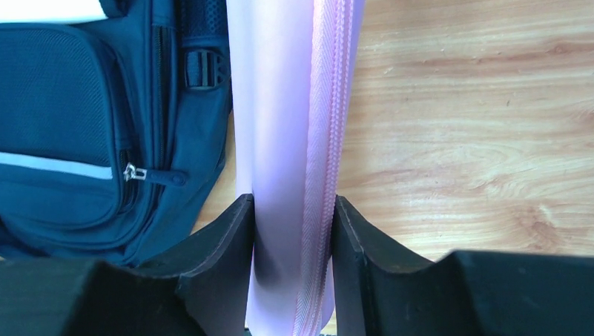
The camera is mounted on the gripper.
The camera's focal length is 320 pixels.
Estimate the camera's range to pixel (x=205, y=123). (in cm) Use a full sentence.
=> Relative to the camera, pixel (x=205, y=123) sits at a depth of 25.4 centimeters.
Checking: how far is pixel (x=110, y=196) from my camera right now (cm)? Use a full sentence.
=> In this image, the depth of pixel (x=110, y=196) is roughly 24.3 centimeters.
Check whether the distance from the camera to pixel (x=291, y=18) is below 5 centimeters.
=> No
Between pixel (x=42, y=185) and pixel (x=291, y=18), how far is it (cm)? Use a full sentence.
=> The actual distance between pixel (x=291, y=18) and pixel (x=42, y=185) is close to 27.8 centimeters.
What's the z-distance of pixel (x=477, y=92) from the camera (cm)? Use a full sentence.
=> Pixel (x=477, y=92) lies at roughly 26.3 centimeters from the camera.
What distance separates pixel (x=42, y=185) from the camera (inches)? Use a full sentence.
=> Pixel (x=42, y=185) has a depth from the camera of 10.2 inches.
